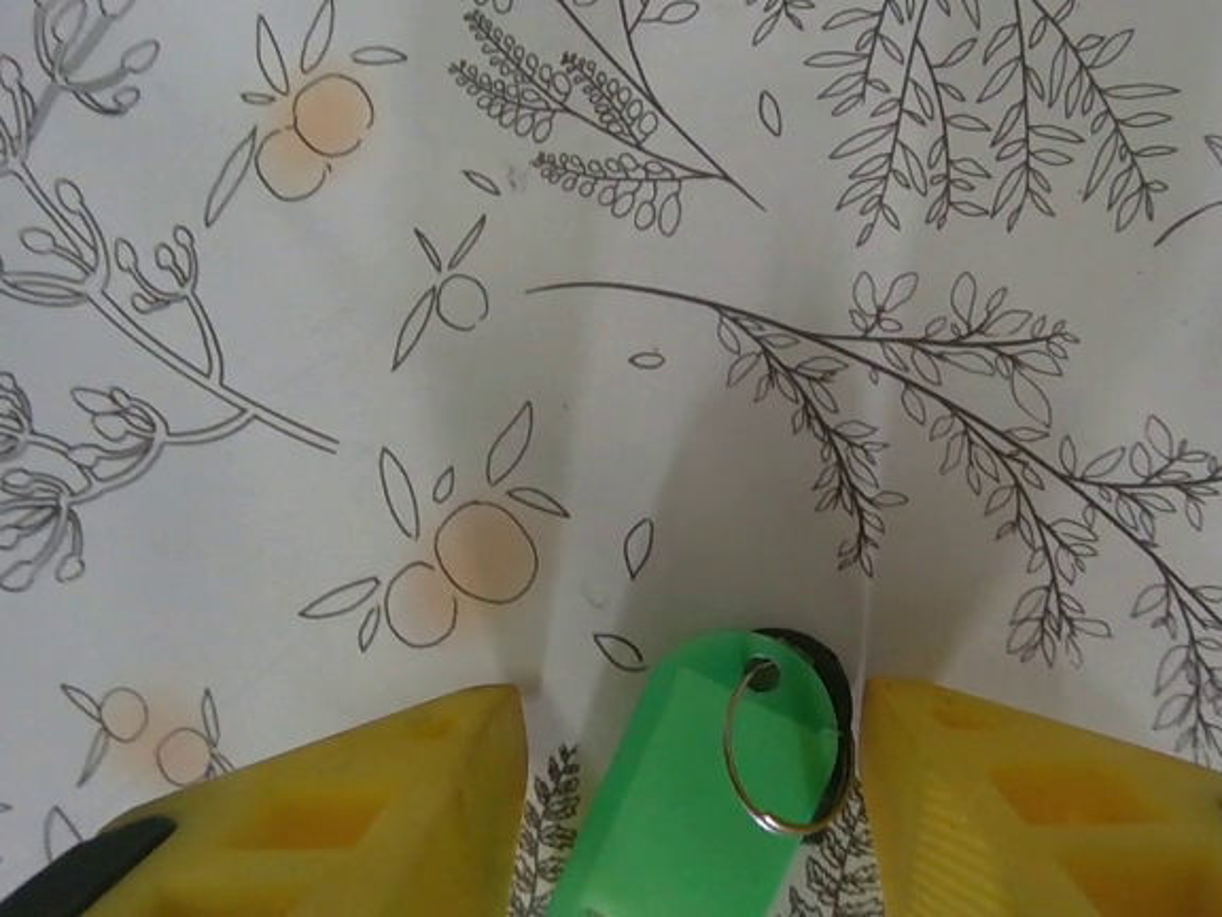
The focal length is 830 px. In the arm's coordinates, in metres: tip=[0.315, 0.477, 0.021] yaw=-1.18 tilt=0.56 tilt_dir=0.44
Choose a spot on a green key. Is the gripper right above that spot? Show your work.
Green key: pixel (675, 822)
Going straight down, the gripper lands at: (695, 722)
Error right in the picture ≈ -0.003 m
Error up in the picture ≈ -0.010 m
Picture right, in the arm's axes = (cos(yaw), sin(yaw)) = (cos(-1.18), sin(-1.18)) = (0.381, -0.925)
Picture up, in the arm's axes = (-sin(yaw), cos(yaw)) = (0.925, 0.381)
Move = error right · picture right + error up · picture up = -0.003 · (0.381, -0.925) + (-0.010) · (0.925, 0.381) = (-0.010, -0.001) m
Goal = tip + move = (0.315, 0.477) + (-0.010, -0.001) = (0.305, 0.476) m
Length of the move = √((-0.010)² + (-0.001)²) = 0.010 m
Lined up (within 0.02 m)? 0.010 < 0.02, so yes
